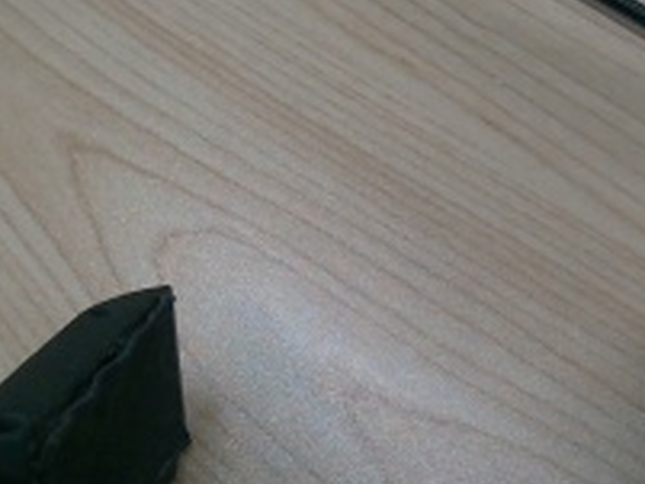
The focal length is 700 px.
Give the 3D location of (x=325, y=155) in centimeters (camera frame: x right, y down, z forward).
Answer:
(0.1, -1.6, 12.9)

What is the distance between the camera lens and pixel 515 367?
0.103m

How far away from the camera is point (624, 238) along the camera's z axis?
113 mm

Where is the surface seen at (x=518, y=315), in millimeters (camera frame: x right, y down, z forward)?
(31, 12, 107)

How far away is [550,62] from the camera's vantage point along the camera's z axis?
0.448 feet

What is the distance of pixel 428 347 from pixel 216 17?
3.42 inches

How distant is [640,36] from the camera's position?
0.139 meters

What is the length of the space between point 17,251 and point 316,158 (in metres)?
0.053

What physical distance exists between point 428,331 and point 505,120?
4.7 cm

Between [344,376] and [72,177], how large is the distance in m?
0.063

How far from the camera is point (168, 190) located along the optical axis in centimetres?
12.8

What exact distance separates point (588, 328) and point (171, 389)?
0.063 meters

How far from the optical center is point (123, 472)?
7.3 cm

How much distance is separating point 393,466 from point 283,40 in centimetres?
9.0

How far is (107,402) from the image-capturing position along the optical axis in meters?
0.070

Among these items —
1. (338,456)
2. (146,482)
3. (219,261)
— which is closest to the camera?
(146,482)

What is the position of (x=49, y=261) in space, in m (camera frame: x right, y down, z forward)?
(-0.045, 0.003, 0.122)

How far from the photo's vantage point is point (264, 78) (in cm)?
14.1

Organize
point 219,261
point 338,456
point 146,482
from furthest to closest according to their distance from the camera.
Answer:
point 219,261
point 338,456
point 146,482

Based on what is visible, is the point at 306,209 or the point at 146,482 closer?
the point at 146,482

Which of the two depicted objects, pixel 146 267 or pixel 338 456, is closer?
pixel 338 456

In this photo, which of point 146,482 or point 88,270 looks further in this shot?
point 88,270

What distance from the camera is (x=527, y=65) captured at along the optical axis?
0.137 meters
